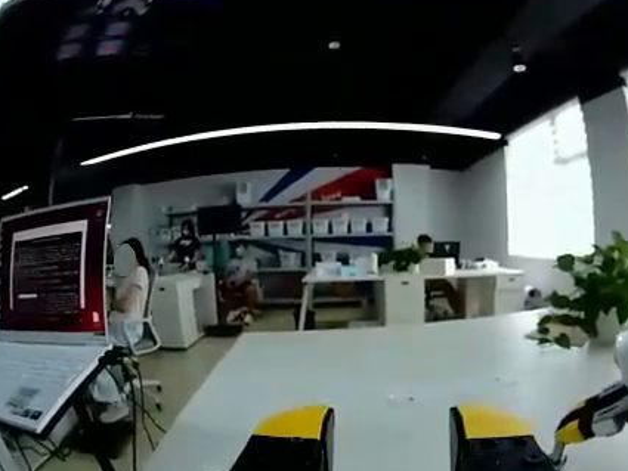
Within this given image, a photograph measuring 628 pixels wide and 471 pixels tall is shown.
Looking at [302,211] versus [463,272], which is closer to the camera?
[463,272]

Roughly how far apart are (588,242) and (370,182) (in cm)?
387.7

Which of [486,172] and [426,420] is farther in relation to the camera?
[486,172]

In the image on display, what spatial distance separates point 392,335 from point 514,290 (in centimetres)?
300.8

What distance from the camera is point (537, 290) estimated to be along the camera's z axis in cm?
329.4

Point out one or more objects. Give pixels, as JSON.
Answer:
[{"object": "laptop", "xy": [24, 318]}]

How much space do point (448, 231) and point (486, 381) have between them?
537.1 centimetres

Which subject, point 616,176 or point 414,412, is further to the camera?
point 616,176

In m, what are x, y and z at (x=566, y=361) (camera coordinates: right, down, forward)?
(0.653, 0.327, 0.570)

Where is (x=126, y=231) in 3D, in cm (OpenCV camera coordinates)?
(-372.7, -18.9, 531.6)

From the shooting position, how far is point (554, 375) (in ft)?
1.675

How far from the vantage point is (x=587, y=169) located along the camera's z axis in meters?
2.595

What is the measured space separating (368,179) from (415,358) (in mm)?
5130

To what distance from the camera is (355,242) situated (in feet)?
18.150

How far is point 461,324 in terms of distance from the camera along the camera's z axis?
106.5 cm

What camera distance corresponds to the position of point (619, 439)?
0.222 metres

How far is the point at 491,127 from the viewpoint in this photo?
4.444 meters

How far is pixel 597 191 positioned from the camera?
2.361 metres
